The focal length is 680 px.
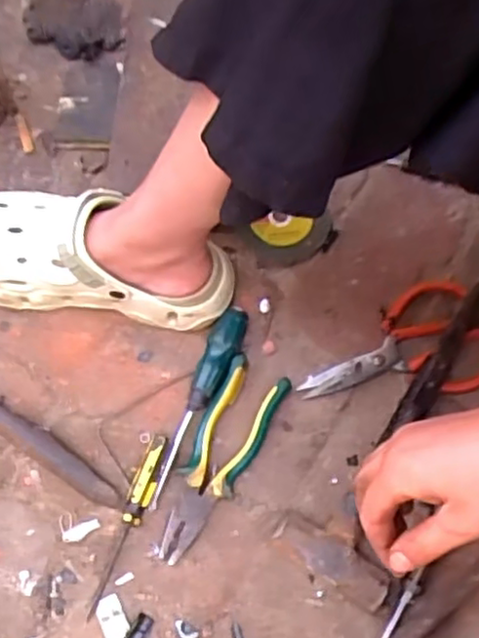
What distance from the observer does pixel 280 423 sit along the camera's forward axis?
2.041 ft

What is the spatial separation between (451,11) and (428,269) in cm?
42.3

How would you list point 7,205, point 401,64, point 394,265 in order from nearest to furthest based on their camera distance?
point 401,64 < point 7,205 < point 394,265

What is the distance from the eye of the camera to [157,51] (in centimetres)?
43.5

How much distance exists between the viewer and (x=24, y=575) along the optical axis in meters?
0.557

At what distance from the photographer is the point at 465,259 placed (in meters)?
0.711

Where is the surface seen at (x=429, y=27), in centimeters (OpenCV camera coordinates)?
(8.2, -12.6, 30.7)

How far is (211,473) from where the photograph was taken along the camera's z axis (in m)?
0.605

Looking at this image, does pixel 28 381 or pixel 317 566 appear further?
pixel 28 381

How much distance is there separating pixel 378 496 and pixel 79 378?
32.2 centimetres

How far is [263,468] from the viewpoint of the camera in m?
0.610

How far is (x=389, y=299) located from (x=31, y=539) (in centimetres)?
40.7

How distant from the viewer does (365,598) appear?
0.557 meters

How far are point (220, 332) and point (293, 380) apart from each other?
0.088 metres

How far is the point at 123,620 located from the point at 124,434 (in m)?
0.160

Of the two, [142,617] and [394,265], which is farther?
[394,265]

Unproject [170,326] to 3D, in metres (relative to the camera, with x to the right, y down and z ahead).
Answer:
(-0.066, 0.007, 0.641)

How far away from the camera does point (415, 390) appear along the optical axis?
24.63 inches

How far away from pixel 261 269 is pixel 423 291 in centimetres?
16.2

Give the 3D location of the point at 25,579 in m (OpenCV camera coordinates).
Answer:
(-0.181, 0.221, 0.556)

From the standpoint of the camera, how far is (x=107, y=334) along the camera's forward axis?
2.103ft

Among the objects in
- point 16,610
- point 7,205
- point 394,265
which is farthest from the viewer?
point 394,265
